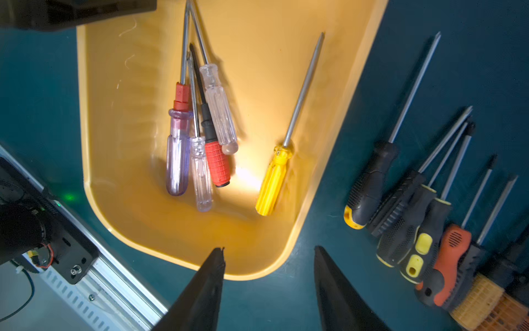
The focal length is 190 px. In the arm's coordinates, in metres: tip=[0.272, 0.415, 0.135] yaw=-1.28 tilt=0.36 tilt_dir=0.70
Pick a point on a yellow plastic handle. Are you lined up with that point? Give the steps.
Yellow plastic handle: pixel (274, 183)
Going straight down, the gripper lands at: (277, 201)
Offset right in the image ≈ -0.004 m
Offset up in the image ≈ 0.017 m
Image right, in the arm's axes = (cos(yaw), sin(yaw)) = (cos(-1.28), sin(-1.28)) = (0.287, -0.958)
Image up, in the arm's axes = (-sin(yaw), cos(yaw)) = (0.958, 0.287)
Move = offset right × image right + offset up × image up = -0.004 × (0.287, -0.958) + 0.017 × (0.958, 0.287) = (0.015, 0.009) m
Goal = tip + move = (0.272, 0.415) + (0.015, 0.009) = (0.287, 0.424) m
Distance to move = √(0.015² + 0.009²) = 0.017 m
Lined up (within 0.02 m)? 0.017 < 0.02, so yes
